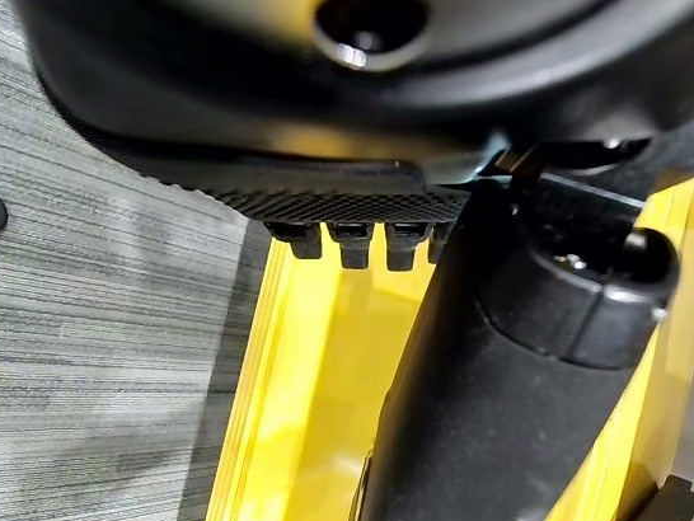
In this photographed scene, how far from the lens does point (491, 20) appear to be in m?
0.040

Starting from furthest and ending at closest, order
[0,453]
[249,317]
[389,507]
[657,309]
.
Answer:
[249,317] → [0,453] → [389,507] → [657,309]

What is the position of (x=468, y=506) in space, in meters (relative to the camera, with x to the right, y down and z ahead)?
(0.024, 0.050, 0.072)

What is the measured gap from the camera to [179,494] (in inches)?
24.08

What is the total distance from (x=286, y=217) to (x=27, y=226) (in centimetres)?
53.9

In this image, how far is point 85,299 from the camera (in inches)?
21.01

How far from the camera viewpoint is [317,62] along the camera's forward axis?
4.6cm

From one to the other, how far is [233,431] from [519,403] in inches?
20.36

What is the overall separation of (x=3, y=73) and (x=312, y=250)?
0.539 m

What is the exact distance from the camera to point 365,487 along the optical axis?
0.097 meters

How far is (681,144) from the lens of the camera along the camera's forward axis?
53mm

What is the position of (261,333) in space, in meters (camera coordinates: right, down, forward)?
(-0.110, 0.095, 0.506)

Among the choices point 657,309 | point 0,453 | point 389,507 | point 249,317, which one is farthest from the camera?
point 249,317

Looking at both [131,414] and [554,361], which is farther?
[131,414]

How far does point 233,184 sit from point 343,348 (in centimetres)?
51.2

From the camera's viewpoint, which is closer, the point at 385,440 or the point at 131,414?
the point at 385,440

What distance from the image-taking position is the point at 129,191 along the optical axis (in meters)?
0.558

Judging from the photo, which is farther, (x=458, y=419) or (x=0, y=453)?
(x=0, y=453)

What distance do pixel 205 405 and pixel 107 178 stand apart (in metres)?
0.355

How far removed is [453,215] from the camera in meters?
0.095

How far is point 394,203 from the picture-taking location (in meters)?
0.084

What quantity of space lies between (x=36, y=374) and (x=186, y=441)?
219 millimetres

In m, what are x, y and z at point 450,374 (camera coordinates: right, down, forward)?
(0.019, 0.020, 0.066)
